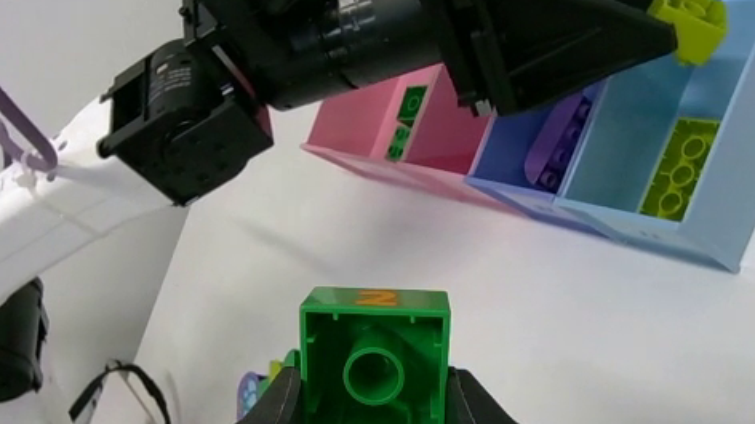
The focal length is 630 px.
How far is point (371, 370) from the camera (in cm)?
14.0
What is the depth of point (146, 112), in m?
0.327
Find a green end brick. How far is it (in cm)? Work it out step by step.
Position in the image: (371, 343)
Opposite edges: (301, 365), (446, 370)
Size in the image = √((446 - 301)² + (370 - 365)²) = 145 px
Real size ≈ 3.1 cm
Distance from the camera = focal length · real size / size in the image = 630 · 3.1 / 145 = 13.5 cm
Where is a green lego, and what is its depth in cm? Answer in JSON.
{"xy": [688, 10], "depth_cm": 30.0}
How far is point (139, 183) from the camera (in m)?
0.349
